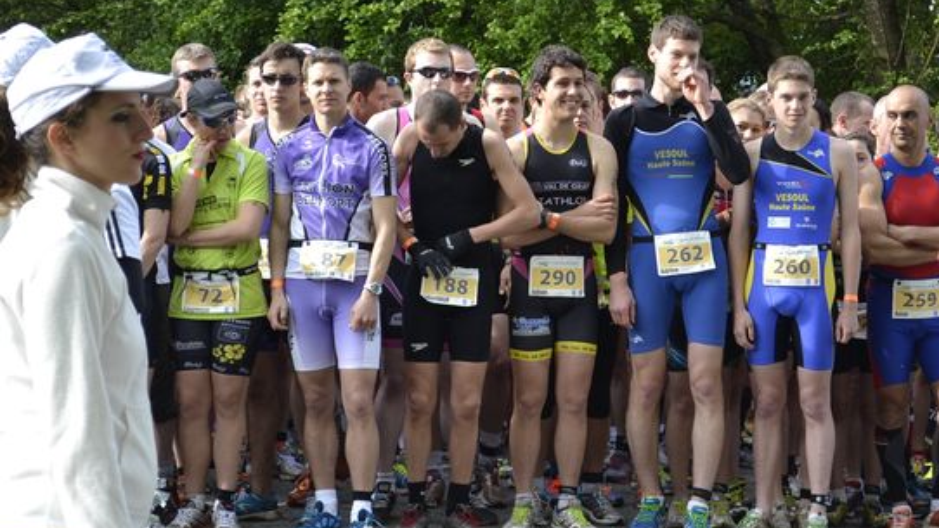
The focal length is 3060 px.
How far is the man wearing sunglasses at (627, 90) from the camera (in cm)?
1940.7
